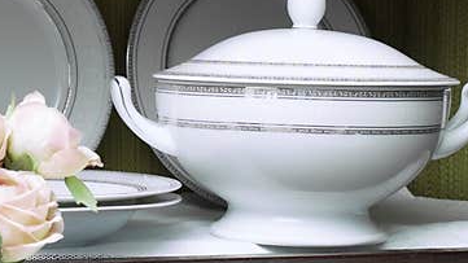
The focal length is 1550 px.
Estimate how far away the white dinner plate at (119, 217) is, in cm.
135.1
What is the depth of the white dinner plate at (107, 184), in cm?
148.0
